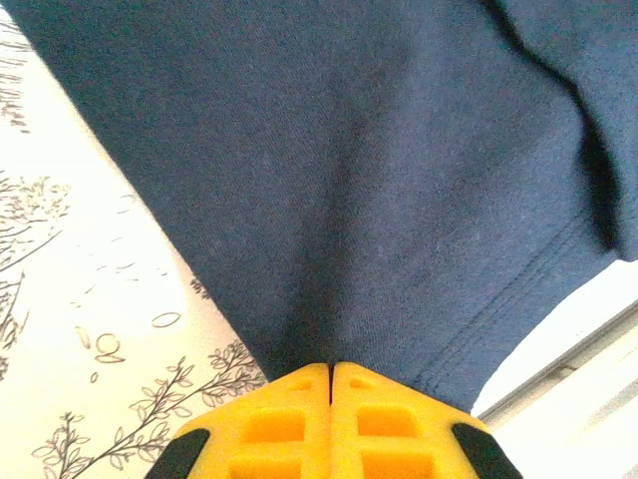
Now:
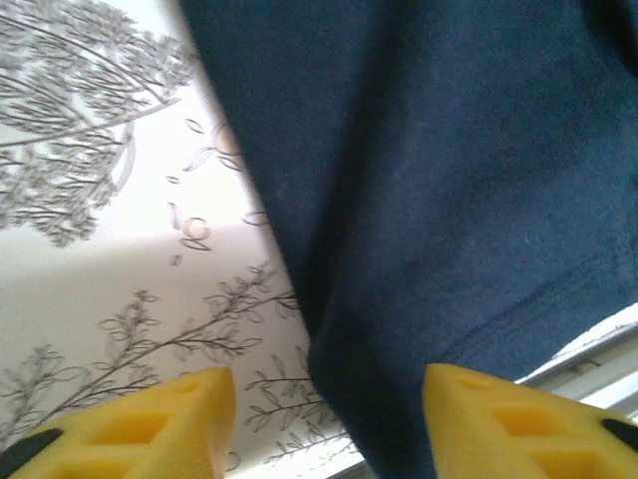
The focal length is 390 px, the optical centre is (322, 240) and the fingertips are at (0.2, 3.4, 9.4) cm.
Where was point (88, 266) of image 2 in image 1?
[9, 402]
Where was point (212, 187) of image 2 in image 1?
[115, 301]
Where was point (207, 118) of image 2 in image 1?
[94, 239]
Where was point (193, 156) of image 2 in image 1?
[92, 276]
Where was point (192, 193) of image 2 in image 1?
[96, 311]
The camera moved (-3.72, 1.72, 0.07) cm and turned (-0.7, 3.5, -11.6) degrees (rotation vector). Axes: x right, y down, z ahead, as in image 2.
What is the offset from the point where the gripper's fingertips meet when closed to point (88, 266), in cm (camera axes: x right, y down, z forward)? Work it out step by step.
Match in image 1: (9, 402)
Lens distortion: small
With the camera's turn undone = (9, 402) rotated by (0.7, -3.5, 11.6) degrees = (-58, 333)
Disparity in x = -58 - 88 = -146 px
Pixels from centre = -58 - 322 = -380 px
Depth = (focal length * move right - pixels from centre * move ahead) / disparity = (390 * (-3.72) - (-380) * 0.07) / (-146) = (-1450.8 - (-26.6)) / (-146) = -1424.2 / (-146) = 9.8 cm
Right of the camera = (x - centre x) * depth / focal length = (88 - 322) * 9.8 / 390 = -5.9 cm
Down from the camera = (y - centre y) * depth / focal length = (266 - 240) * 9.8 / 390 = 0.7 cm
From the fingertips = (right, down, depth) - fingertips = (-5.9, 0.7, 9.8) - (0.2, 3.4, 9.4) = (-6.1, -2.7, 0.4) cm
Is that point where the fingertips would close? no
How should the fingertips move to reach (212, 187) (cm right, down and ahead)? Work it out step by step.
Match in image 1: (115, 301)
Lens distortion: small
With the camera's turn undone = (115, 301) rotated by (0.7, -3.5, 11.6) degrees = (76, 251)
Disparity in x = 76 - 212 = -136 px
Pixels from centre = 76 - 322 = -246 px
Depth = (focal length * move right - pixels from centre * move ahead) / disparity = (390 * (-3.72) - (-246) * 0.07) / (-136) = (-1450.8 - (-17.22)) / (-136) = -1433.58 / (-136) = 10.5 cm
Right of the camera = (x - centre x) * depth / focal length = (212 - 322) * 10.5 / 390 = -3.0 cm
Down from the camera = (y - centre y) * depth / focal length = (187 - 240) * 10.5 / 390 = -1.4 cm
From the fingertips = (right, down, depth) - fingertips = (-3.0, -1.4, 10.5) - (0.2, 3.4, 9.4) = (-3.2, -4.8, 1.1) cm
Is that point where the fingertips would close? no
